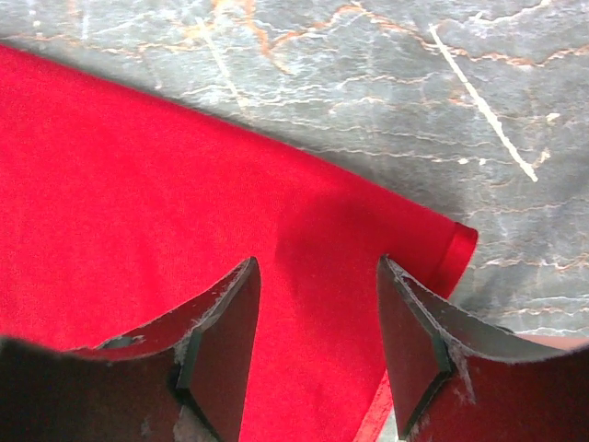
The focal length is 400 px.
Between the surface at column 512, row 412 and the surface at column 206, row 174, the one lying at greater depth is the surface at column 206, row 174.
The distance from the camera to the surface at column 186, row 416 comes out to 2.8in.
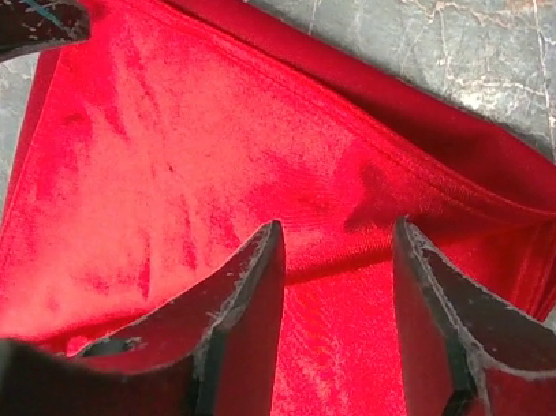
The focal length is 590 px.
Between the surface at column 329, row 293 and the surface at column 265, row 358, the one lying at greater depth is the surface at column 329, row 293.
The distance from the camera to the surface at column 167, row 74 comes out to 9.2in.
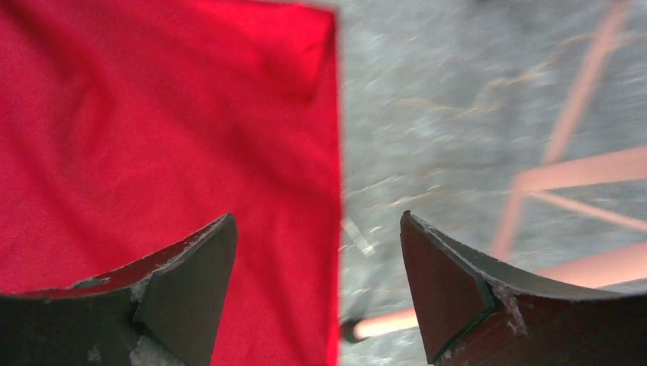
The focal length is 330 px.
Between the surface at column 630, row 139 and the surface at column 20, row 227, the one lying at greater depth is the surface at column 630, row 139.
The distance from the camera to the surface at column 624, row 256 comes out to 12.7in.
